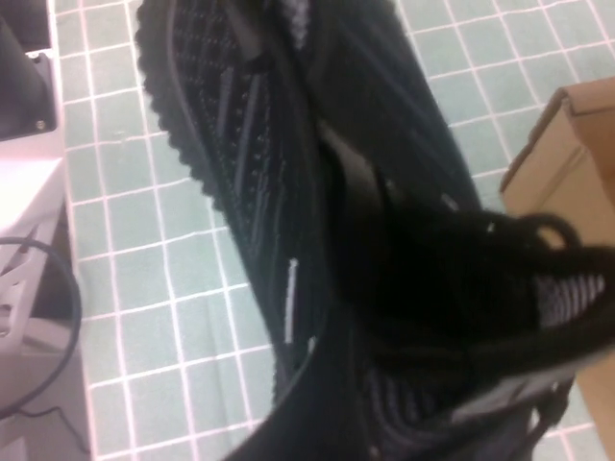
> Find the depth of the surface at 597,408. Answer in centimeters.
The surface at 597,408 sits about 37.6 cm away.
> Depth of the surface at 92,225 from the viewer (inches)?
Approximately 18.5 in.
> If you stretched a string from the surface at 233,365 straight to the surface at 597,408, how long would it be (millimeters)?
About 244 mm, straight-line.
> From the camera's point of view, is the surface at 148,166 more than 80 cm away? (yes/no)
No.
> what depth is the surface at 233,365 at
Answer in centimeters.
Approximately 42.2 cm.
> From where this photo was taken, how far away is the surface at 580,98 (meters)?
Depth: 0.337 m.
